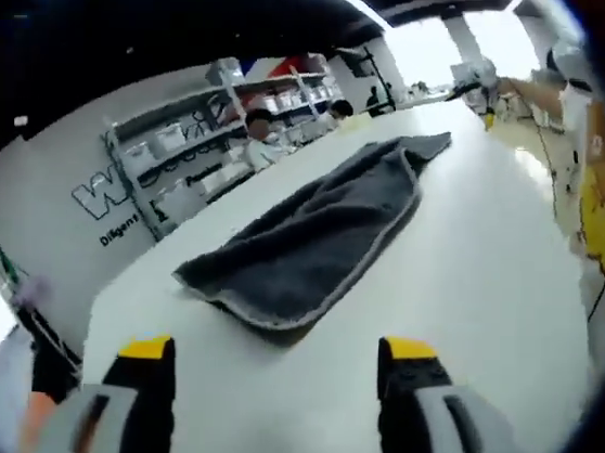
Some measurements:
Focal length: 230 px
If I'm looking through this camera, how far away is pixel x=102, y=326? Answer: The depth is 15.3 in.
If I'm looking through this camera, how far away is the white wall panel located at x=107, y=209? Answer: The depth is 73.6 in.
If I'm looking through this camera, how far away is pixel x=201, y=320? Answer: The depth is 10.8 in.
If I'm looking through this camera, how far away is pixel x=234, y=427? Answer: The depth is 4.8 in.
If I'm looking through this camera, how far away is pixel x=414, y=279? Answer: The depth is 7.6 in.
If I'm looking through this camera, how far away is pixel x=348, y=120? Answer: The depth is 65.4 in.
